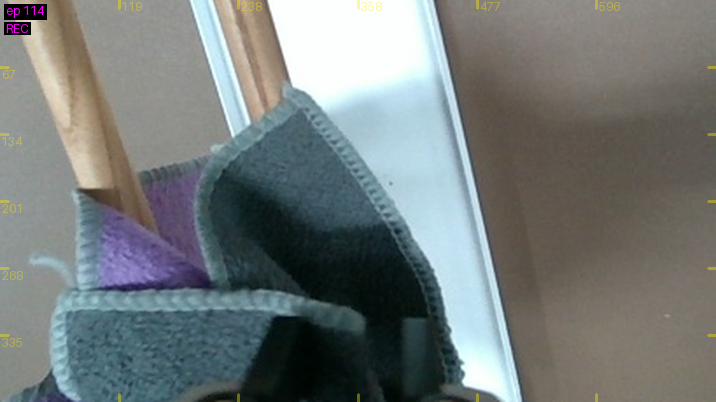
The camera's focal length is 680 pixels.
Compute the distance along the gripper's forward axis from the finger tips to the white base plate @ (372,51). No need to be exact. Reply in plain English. Approximately 0.13 m.
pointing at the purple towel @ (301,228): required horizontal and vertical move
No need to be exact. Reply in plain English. That's 0.01 m to the left and 0.03 m up.
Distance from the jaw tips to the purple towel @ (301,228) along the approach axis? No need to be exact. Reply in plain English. The purple towel @ (301,228): 0.02 m.
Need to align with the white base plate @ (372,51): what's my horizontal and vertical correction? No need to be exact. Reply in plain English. Needs 0.00 m to the right and 0.08 m up to point at the white base plate @ (372,51).
